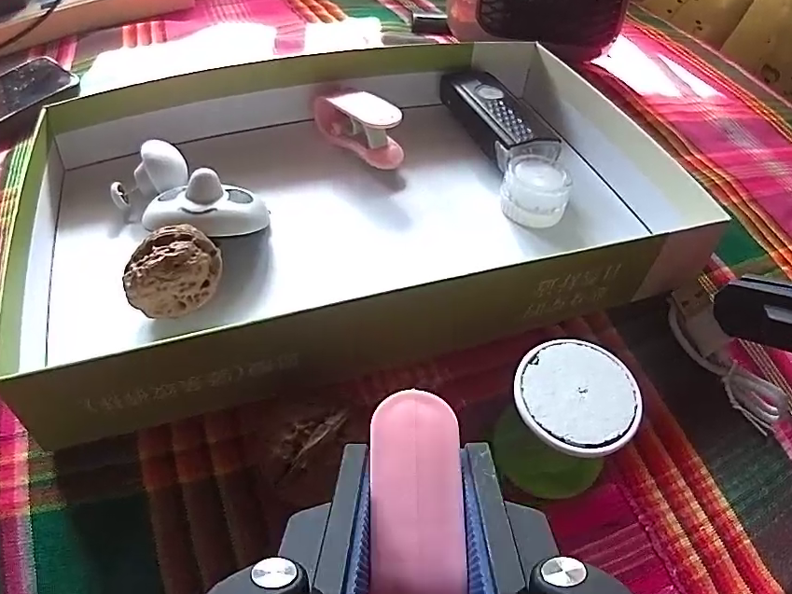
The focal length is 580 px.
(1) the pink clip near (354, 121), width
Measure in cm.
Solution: Roughly 2.6 centimetres
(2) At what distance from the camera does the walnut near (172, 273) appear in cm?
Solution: Roughly 15.5 centimetres
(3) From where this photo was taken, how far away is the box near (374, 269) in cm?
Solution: Roughly 20.1 centimetres
